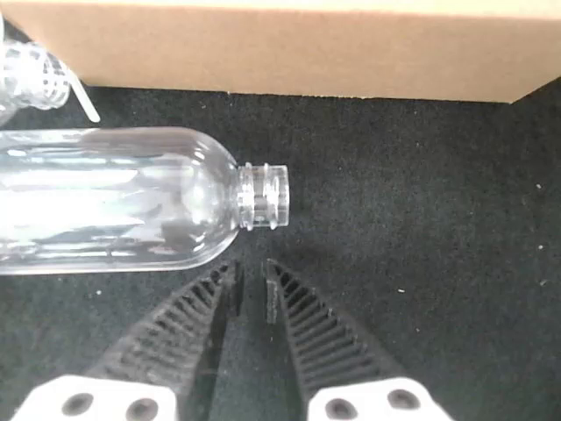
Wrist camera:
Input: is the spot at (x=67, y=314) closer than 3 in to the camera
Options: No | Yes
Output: No
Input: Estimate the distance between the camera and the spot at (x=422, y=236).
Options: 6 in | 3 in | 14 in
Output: 6 in
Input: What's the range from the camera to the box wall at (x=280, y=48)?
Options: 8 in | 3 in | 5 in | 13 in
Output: 5 in
